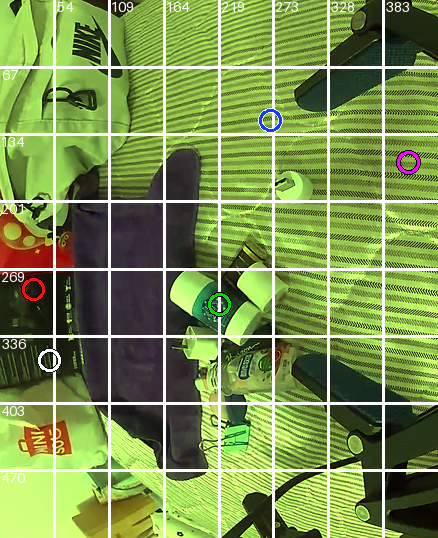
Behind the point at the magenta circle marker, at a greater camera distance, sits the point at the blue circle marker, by 61 mm.
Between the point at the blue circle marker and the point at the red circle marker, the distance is 435 mm.
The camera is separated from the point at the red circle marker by 406 mm.
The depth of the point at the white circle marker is 446 mm.
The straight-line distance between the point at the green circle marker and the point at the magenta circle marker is 180 mm.
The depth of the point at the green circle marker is 227 mm.
